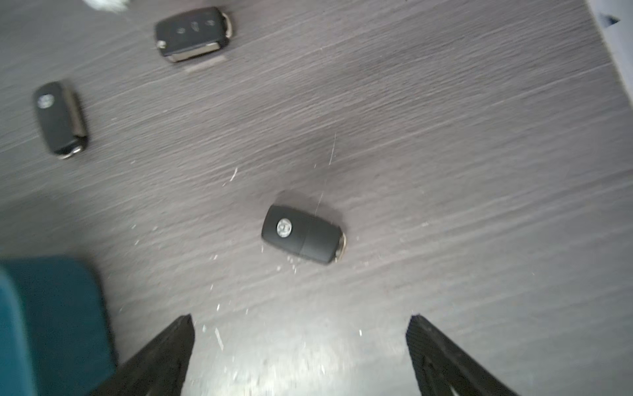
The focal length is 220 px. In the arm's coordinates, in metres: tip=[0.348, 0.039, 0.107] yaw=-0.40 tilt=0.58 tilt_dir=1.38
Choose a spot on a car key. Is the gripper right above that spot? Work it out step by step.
Car key: pixel (303, 235)
Going straight down, the gripper lands at: (323, 274)
Error right in the picture ≈ -0.015 m
Error up in the picture ≈ 0.032 m
Picture right, in the arm's axes = (cos(yaw), sin(yaw)) = (cos(-0.40), sin(-0.40)) = (0.921, -0.389)
Picture up, in the arm's axes = (-sin(yaw), cos(yaw)) = (0.389, 0.921)
Move = error right · picture right + error up · picture up = -0.015 · (0.921, -0.389) + 0.032 · (0.389, 0.921) = (-0.001, 0.035) m
Goal = tip + move = (0.348, 0.039) + (-0.001, 0.035) = (0.347, 0.074) m
Distance to move = √((-0.001)² + 0.035²) = 0.035 m
Lined up (within 0.02 m)? 0.035 ≥ 0.02, so no
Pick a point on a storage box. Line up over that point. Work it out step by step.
Storage box: pixel (50, 309)
Going straight down, the gripper lands at: (323, 274)
Error right in the picture ≈ -0.204 m
Error up in the picture ≈ -0.022 m
Picture right, in the arm's axes = (cos(yaw), sin(yaw)) = (cos(-0.40), sin(-0.40)) = (0.921, -0.389)
Picture up, in the arm's axes = (-sin(yaw), cos(yaw)) = (0.389, 0.921)
Move = error right · picture right + error up · picture up = -0.204 · (0.921, -0.389) + (-0.022) · (0.389, 0.921) = (-0.196, 0.059) m
Goal = tip + move = (0.348, 0.039) + (-0.196, 0.059) = (0.152, 0.098) m
Distance to move = √((-0.196)² + 0.059²) = 0.205 m
Lined up already (within 0.02 m)? 0.205 ≥ 0.02, so no
